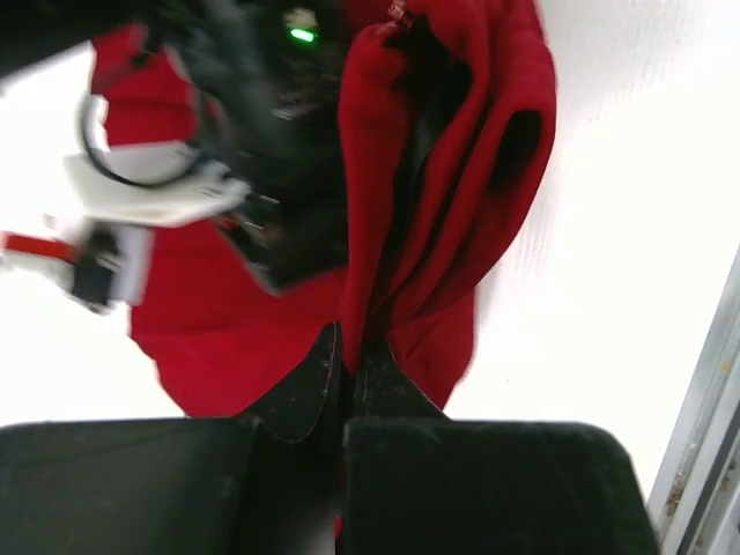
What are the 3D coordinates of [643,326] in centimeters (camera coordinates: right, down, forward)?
(16.3, 2.6, 27.1)

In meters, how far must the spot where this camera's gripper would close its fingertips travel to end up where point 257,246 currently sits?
0.047

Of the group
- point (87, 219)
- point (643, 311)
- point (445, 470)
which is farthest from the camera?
point (643, 311)

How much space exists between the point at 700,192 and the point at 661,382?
119 millimetres

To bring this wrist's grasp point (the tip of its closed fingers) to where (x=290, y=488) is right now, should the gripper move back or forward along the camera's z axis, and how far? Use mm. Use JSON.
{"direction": "back", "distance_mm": 96}

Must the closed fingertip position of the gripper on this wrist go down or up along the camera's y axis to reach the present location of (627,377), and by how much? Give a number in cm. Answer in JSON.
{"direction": "down", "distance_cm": 4.3}

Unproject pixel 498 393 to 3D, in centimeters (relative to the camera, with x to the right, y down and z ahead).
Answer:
(8.8, 7.7, 31.5)

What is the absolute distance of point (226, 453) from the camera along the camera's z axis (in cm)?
3.4

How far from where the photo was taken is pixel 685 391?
0.280m

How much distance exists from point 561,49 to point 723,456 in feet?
0.928

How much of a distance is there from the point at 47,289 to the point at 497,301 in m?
0.388

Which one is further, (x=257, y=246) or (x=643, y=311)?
(x=643, y=311)

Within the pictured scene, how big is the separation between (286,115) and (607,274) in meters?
0.208

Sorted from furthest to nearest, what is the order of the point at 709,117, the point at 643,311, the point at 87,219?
the point at 643,311 → the point at 709,117 → the point at 87,219

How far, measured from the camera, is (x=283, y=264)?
0.536ft

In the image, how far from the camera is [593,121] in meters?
0.237

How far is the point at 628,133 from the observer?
0.770 ft

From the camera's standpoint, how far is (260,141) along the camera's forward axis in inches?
6.07

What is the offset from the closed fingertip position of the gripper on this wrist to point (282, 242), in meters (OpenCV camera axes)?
(-0.026, -0.031, 0.011)

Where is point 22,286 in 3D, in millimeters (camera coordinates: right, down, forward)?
(-321, 2, 409)

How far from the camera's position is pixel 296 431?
0.217ft

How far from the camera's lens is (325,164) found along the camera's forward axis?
0.161m

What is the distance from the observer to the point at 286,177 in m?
0.156

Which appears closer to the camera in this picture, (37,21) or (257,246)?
(37,21)

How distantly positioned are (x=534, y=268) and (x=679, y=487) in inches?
7.88

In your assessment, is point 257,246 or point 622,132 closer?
point 257,246

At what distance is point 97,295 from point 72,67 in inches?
9.39
